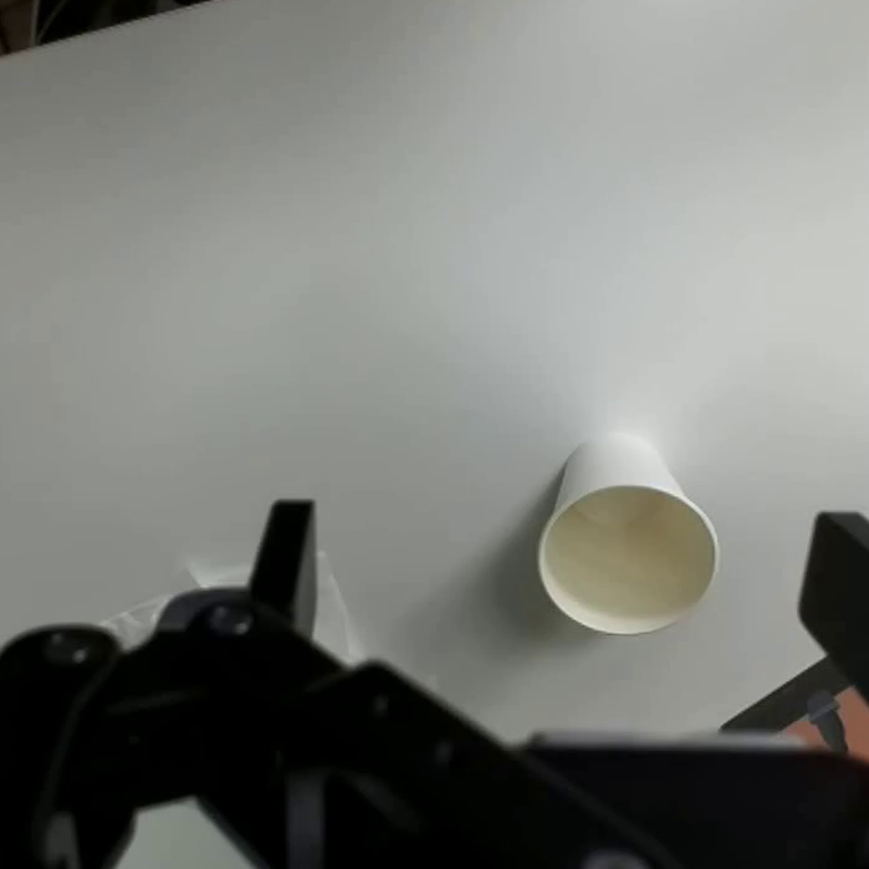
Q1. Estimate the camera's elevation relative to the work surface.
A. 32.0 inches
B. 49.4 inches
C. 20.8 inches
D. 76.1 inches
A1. C. 20.8 inches

